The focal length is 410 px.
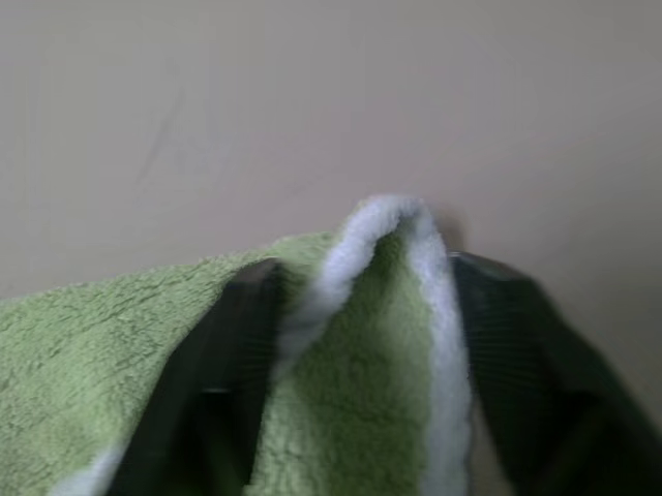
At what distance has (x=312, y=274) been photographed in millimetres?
92

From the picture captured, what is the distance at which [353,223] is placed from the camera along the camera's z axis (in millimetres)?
90

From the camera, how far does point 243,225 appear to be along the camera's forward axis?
12.0 centimetres

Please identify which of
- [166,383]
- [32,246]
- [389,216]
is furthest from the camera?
[32,246]

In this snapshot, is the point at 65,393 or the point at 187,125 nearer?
the point at 65,393

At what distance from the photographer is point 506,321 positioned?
0.074 meters

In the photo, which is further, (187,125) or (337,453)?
(187,125)

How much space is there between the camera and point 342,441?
91 millimetres

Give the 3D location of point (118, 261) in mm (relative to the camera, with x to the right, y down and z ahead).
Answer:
(-59, 4, 115)

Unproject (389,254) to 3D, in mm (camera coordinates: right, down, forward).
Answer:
(15, 2, 96)

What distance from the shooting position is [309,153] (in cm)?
13.4

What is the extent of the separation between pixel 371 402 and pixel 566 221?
0.239 feet

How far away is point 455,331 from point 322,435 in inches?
1.49

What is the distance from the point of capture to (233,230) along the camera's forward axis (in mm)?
120

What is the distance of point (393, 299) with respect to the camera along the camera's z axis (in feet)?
0.314

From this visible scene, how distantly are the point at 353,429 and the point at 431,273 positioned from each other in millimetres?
39

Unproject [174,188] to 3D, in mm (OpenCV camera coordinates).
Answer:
(-51, -20, 135)

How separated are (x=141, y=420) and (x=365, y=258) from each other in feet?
0.169

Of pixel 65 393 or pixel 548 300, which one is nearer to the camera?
pixel 548 300

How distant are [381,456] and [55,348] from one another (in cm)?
9.0

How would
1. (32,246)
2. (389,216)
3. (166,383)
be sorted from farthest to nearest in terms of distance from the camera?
(32,246), (389,216), (166,383)

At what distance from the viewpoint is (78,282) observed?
0.364 feet

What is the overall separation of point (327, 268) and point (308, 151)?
58 millimetres
